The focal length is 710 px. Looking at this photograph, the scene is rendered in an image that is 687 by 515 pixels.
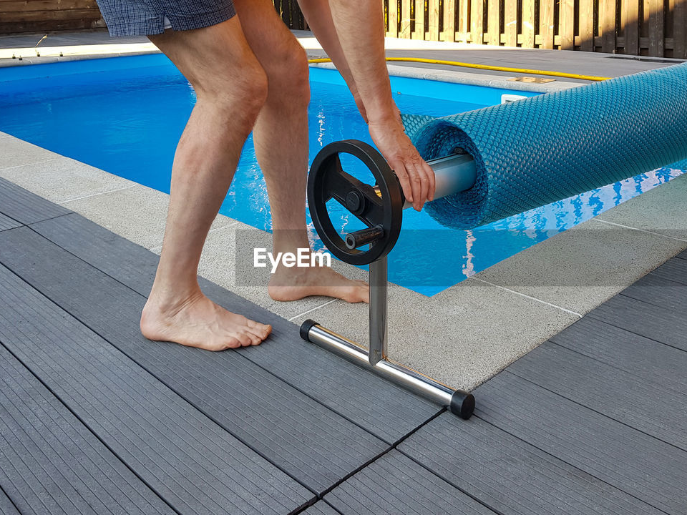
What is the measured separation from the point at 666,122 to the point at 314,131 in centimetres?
353

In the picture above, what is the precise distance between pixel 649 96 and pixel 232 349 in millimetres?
1106

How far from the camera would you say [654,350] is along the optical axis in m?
1.38

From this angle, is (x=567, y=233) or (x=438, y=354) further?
(x=567, y=233)

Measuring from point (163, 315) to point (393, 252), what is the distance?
146 cm

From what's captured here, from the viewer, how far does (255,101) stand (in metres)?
1.41

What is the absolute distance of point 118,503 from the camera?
104 centimetres

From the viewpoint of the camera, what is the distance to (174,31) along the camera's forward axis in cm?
133

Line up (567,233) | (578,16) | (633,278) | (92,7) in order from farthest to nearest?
(92,7)
(578,16)
(567,233)
(633,278)

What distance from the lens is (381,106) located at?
122 cm

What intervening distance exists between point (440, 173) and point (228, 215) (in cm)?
243

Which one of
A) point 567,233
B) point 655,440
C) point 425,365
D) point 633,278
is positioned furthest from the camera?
point 567,233

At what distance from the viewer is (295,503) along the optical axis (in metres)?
1.02

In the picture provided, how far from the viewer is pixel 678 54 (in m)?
6.16

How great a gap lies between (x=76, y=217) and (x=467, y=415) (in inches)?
61.6

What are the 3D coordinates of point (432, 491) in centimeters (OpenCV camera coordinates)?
(13, 35, 103)

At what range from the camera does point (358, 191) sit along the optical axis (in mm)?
1146

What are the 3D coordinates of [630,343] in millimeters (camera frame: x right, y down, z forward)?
(584, 175, 1410)

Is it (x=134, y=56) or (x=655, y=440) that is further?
(x=134, y=56)

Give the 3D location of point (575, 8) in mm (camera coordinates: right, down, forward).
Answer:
(2311, -2475, 6929)

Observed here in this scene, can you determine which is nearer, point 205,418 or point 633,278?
point 205,418

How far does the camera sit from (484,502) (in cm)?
101

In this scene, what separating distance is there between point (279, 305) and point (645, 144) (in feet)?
3.02
